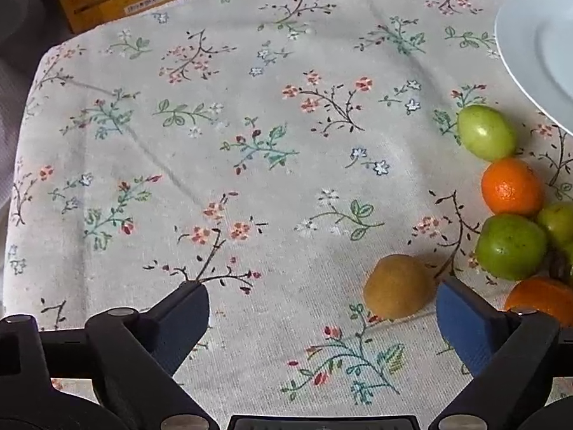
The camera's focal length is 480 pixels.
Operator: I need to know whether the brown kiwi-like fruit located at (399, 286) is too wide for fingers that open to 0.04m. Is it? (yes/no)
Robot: No.
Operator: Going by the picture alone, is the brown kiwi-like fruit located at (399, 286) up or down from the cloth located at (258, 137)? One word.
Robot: Down.
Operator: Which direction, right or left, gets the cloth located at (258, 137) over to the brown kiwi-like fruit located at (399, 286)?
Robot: Right.
